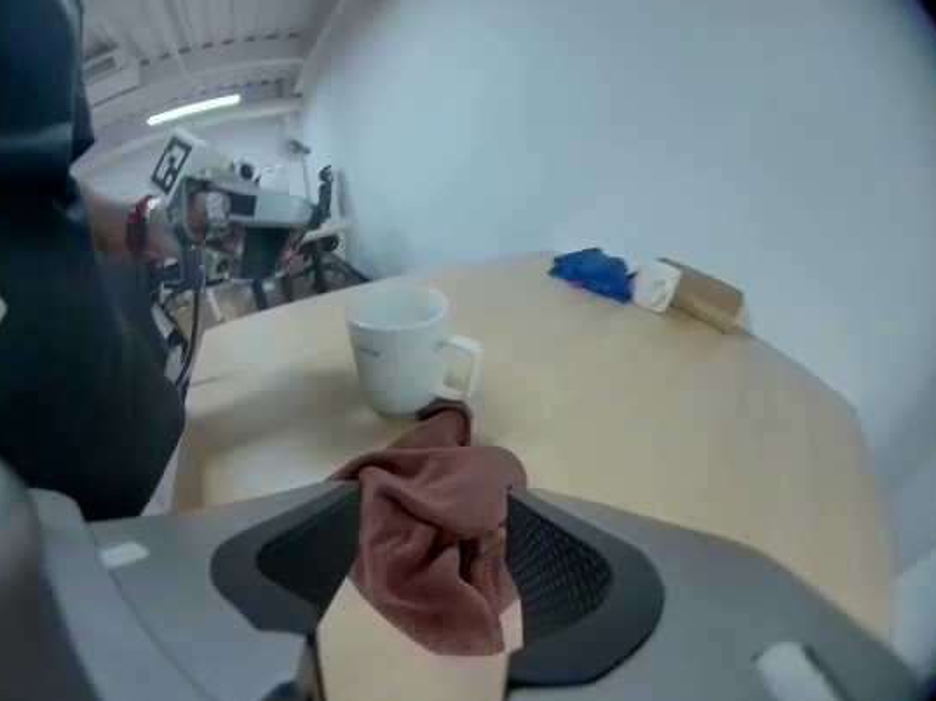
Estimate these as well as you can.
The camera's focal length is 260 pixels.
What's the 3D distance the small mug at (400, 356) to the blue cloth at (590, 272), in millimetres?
About 528 millimetres

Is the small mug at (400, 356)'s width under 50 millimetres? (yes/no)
No

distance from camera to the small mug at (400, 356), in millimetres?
About 210 millimetres

